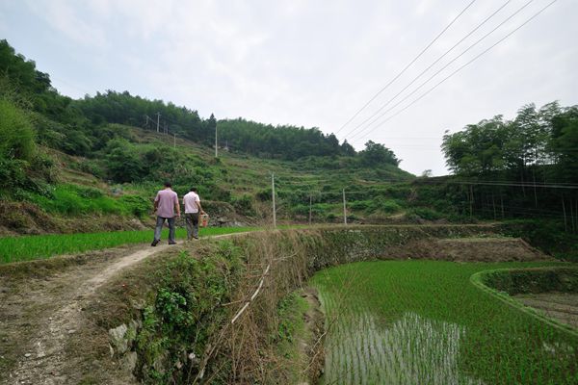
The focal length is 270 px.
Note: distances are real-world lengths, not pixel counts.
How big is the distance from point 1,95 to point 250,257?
13519 mm

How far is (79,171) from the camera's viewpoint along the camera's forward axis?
21.8 m

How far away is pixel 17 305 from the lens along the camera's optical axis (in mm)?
3359

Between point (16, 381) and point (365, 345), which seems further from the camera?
point (365, 345)

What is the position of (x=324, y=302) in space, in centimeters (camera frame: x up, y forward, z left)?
(-402, 993, -128)

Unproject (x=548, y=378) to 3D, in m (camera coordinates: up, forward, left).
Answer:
(-3.35, 4.90, -4.67)

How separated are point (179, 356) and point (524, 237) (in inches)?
1290

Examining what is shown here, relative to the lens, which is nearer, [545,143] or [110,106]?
[545,143]

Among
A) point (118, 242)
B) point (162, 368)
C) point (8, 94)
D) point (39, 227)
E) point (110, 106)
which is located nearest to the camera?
point (162, 368)

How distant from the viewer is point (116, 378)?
2551 mm

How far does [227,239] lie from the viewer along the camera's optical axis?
8.88 metres

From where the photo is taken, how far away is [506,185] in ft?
106

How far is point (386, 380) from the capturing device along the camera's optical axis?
495cm

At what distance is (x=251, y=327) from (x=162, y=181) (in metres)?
30.3

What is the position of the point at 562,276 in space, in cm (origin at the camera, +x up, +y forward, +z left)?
(-436, 1409, -1412)

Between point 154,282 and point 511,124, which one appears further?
point 511,124

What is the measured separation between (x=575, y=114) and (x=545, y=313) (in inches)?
1192

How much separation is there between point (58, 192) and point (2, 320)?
10.8 metres

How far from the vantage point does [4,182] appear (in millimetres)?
9273

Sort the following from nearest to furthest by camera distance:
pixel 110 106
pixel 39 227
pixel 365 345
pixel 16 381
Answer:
pixel 16 381, pixel 365 345, pixel 39 227, pixel 110 106

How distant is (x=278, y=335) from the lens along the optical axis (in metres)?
6.24

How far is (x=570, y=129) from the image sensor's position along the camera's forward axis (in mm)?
24109

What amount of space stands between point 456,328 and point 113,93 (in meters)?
81.6
